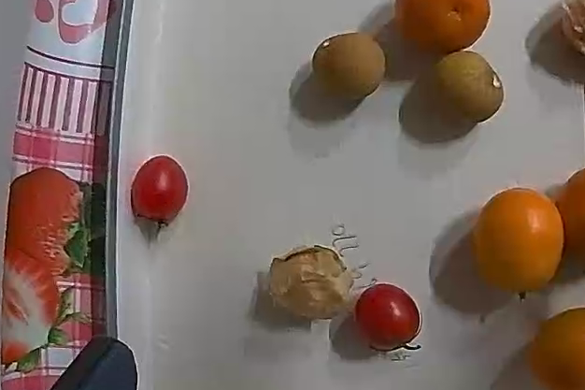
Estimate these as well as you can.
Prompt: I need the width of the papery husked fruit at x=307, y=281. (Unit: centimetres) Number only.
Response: 3.2

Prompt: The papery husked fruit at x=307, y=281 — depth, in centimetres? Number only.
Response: 19.7

